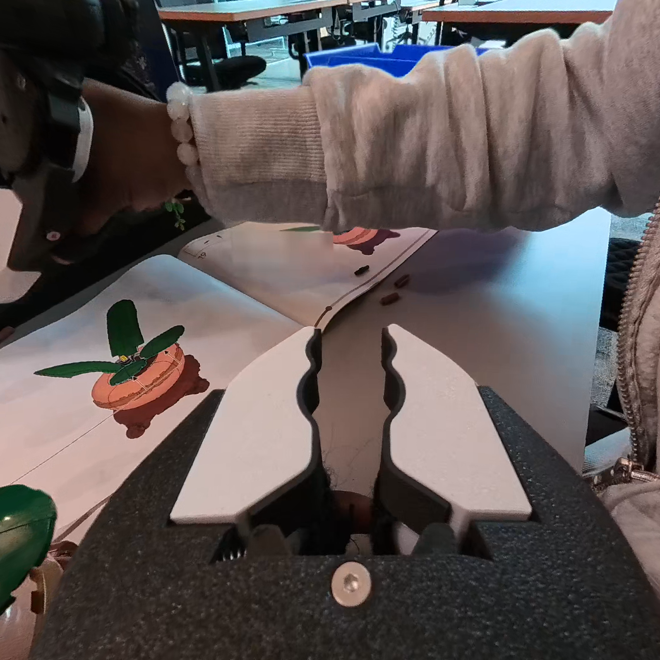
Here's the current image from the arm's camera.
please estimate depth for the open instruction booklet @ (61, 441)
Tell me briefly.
The camera is separated from the open instruction booklet @ (61, 441) by 7.7 in.
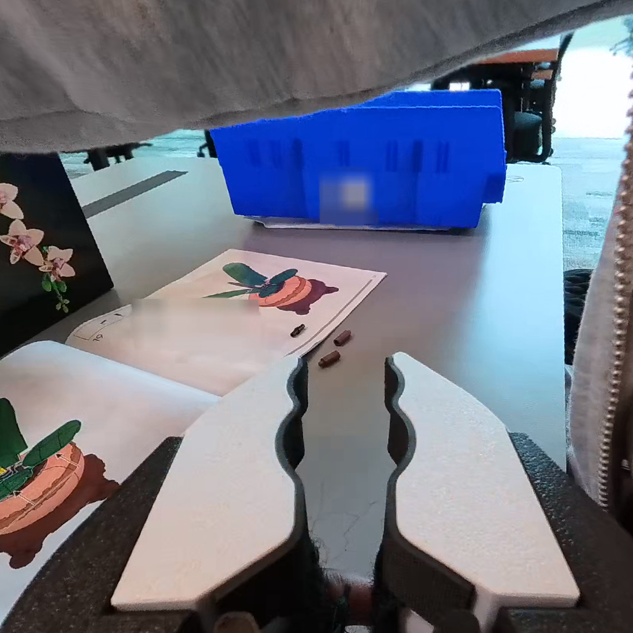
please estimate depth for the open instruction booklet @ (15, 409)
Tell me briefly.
The camera is separated from the open instruction booklet @ (15, 409) by 10.5 in.
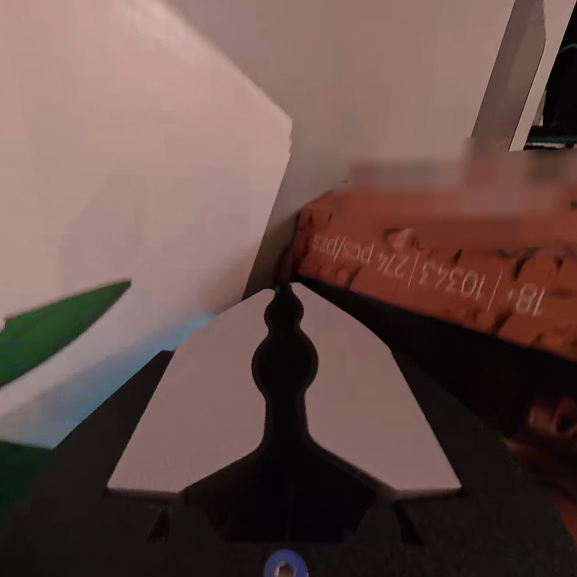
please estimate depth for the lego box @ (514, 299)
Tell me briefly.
The camera is separated from the lego box @ (514, 299) by 4.0 in.
